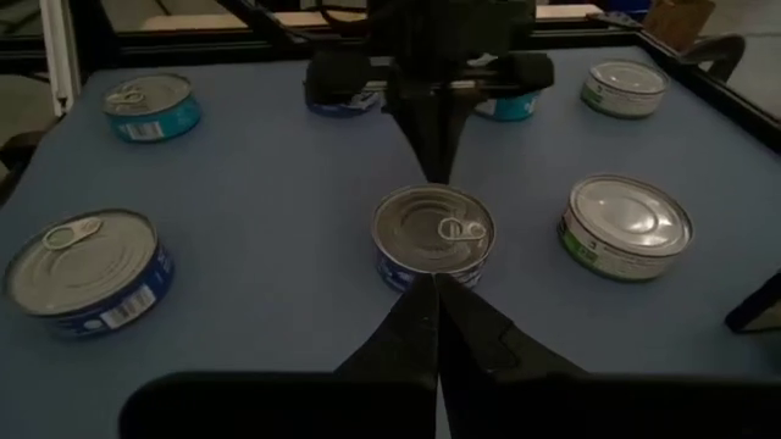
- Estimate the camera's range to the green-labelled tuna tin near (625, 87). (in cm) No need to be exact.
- 43 cm.
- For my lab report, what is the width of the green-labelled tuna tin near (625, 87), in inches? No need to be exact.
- 3 in.
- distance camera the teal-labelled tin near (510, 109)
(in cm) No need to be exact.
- 42 cm.
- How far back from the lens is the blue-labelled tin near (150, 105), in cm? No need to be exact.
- 38 cm.
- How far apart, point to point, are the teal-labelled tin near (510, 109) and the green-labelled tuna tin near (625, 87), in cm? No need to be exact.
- 13 cm.
